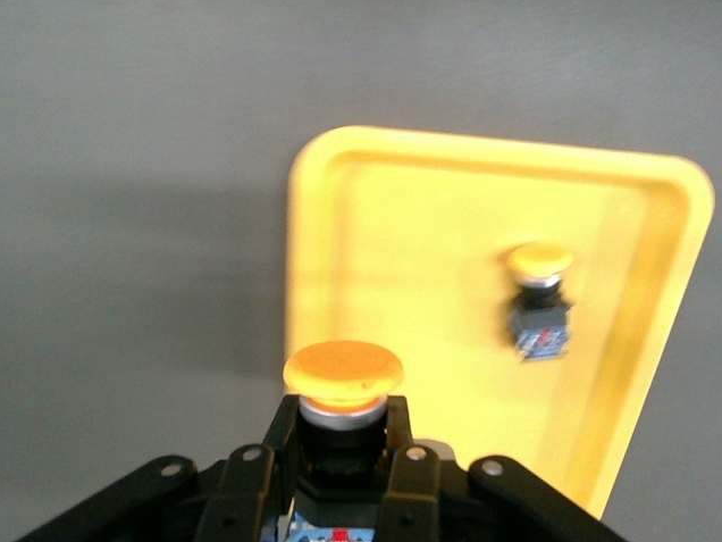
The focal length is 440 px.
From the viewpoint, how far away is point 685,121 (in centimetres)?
28.3

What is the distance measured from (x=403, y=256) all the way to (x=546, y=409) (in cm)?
18.0

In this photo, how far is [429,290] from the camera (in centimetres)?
32.5

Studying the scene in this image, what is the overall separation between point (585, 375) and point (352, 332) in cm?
18.9

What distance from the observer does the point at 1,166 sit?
1.002ft

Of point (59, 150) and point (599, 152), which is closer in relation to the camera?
point (599, 152)

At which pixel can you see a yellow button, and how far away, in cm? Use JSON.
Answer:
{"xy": [344, 378], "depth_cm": 13.2}

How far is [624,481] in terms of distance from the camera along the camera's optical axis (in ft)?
1.266

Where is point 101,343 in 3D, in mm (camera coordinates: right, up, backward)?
(-209, -59, -352)

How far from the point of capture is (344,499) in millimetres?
125

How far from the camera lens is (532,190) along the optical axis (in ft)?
0.981

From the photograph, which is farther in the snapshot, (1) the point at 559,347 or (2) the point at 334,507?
(1) the point at 559,347

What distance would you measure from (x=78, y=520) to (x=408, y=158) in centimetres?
23.9

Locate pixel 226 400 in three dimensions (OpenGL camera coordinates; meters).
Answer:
(-0.113, -0.108, -0.367)

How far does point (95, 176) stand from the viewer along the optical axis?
0.306m

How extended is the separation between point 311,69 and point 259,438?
0.297 m

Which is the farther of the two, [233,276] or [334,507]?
[233,276]

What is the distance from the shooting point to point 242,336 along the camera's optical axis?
0.346 meters
